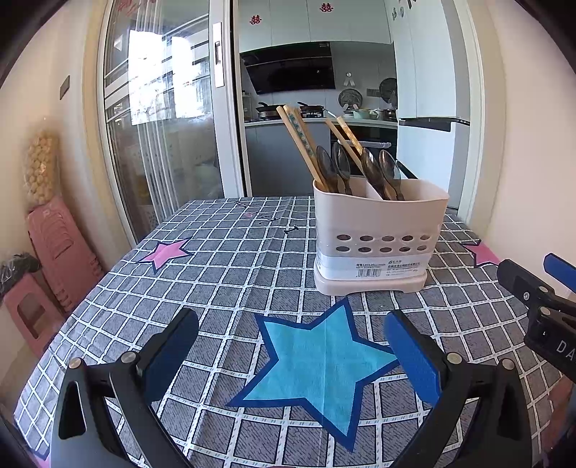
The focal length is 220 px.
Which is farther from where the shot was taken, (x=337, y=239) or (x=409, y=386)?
(x=337, y=239)

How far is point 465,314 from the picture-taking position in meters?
0.21

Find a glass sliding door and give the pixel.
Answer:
[162, 126]

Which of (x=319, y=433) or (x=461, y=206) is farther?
(x=461, y=206)

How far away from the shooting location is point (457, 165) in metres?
0.48

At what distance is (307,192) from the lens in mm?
2055

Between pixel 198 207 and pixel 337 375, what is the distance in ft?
1.84

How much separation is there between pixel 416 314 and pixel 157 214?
0.91m

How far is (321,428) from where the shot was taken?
0.13m

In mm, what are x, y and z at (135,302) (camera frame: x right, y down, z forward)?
(-231, 83, 266)

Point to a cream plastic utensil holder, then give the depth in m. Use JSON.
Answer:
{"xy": [378, 234], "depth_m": 0.220}

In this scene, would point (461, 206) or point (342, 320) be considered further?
point (461, 206)

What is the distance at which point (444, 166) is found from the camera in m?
0.55

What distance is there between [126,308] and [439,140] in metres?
0.93

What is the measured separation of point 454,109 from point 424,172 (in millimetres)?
352

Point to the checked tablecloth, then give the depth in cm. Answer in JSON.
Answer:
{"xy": [216, 281], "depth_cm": 30.5}

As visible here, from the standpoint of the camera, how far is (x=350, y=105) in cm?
192.9

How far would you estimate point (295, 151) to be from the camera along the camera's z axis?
1.88 meters

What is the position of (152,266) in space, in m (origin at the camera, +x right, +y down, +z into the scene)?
(-0.248, 0.036, 0.345)

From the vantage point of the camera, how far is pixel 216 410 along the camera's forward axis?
14.8 centimetres
